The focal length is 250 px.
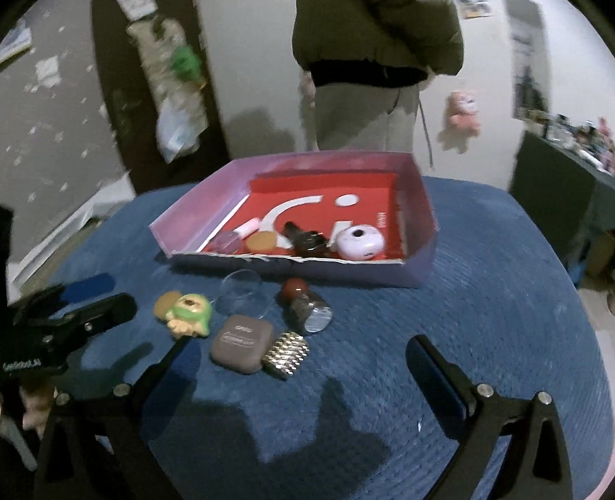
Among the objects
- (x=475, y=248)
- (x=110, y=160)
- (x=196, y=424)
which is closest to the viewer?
(x=196, y=424)

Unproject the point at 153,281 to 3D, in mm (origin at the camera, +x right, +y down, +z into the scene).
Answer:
(-205, 40, 286)

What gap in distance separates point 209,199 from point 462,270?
0.372 metres

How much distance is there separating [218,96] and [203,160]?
1.471ft

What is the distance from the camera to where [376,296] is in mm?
223

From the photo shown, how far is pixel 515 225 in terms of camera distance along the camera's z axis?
11.05 inches

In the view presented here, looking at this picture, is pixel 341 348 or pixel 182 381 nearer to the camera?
pixel 182 381

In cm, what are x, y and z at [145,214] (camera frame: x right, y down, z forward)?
(-37.6, -8.8, 48.9)

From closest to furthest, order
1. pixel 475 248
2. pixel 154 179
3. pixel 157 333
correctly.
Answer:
pixel 157 333
pixel 475 248
pixel 154 179

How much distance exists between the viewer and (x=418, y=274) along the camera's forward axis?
20.9 cm

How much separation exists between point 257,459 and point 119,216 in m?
0.662

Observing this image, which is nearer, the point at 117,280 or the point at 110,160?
the point at 117,280

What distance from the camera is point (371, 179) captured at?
37.6 cm

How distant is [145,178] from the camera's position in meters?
0.888

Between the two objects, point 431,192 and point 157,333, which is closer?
point 157,333

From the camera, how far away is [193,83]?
98.8 cm

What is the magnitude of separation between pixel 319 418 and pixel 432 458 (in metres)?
0.085

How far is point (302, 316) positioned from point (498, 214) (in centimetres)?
34.9

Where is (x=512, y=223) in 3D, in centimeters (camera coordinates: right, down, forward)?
(31.4, -4.7, 28.5)

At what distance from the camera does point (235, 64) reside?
3.700 ft

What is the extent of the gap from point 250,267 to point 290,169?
223 mm

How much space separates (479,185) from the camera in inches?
15.52

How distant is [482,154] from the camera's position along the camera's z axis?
1.090m
